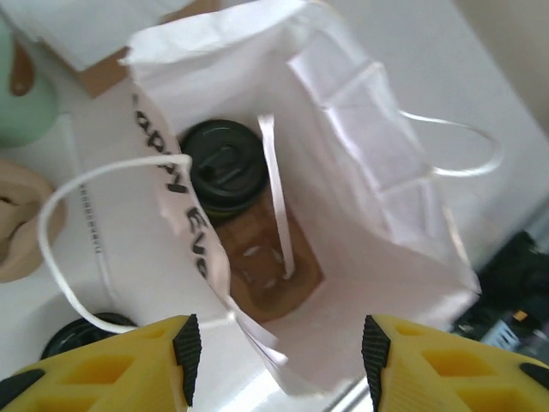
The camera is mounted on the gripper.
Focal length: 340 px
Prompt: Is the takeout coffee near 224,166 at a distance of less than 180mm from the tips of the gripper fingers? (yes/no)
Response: no

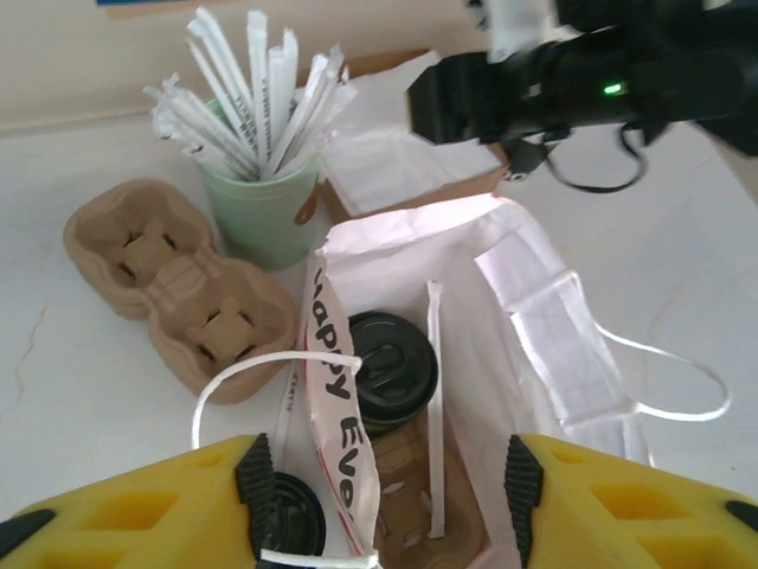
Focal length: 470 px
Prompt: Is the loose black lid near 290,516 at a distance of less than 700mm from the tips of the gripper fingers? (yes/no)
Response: yes

